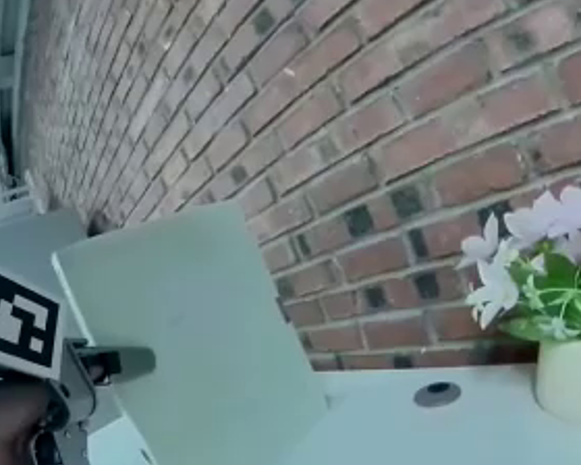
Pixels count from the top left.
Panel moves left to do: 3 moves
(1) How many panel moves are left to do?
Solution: There are 3 moves left to do.
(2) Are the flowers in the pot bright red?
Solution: No, the flowers are a pale white or lilac colour.
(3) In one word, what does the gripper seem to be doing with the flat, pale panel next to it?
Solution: Gripping
(4) Give me the direct distance from the spot at (194,341) to the spot at (42,245). [centimeters] Reply in plain English.
Solution: Somewhere around 101.7 cm.
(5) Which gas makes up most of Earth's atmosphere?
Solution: Nitrogen
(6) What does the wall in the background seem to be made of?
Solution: The wall seems to be made of brick.
(7) Looking at this photo, is the spot at (459,368) or the spot at (194,341) farther from where the picture was taken? Reply in plain English.
Solution: The spot at (459,368) is deeper.
